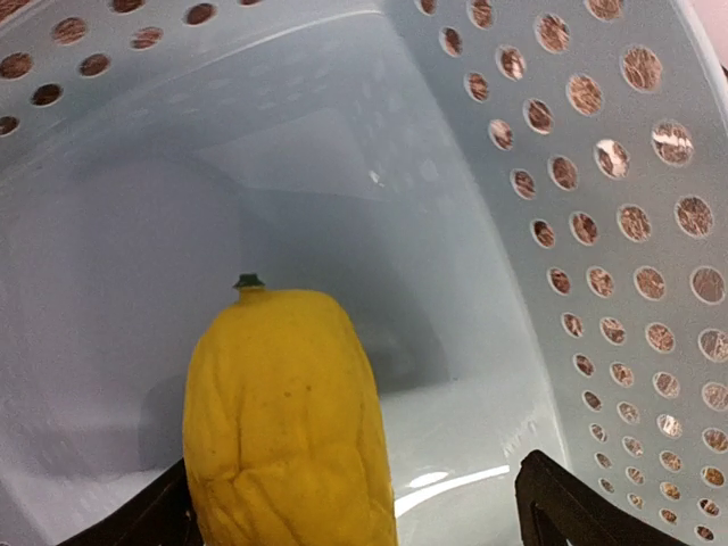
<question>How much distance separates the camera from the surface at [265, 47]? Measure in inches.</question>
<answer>4</answer>
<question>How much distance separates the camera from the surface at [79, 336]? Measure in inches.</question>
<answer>4</answer>
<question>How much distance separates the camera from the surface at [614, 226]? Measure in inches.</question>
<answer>3</answer>
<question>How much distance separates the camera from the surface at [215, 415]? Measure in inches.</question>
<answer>3</answer>
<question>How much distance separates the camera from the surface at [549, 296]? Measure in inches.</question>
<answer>4</answer>
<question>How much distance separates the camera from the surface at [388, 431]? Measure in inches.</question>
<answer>4</answer>
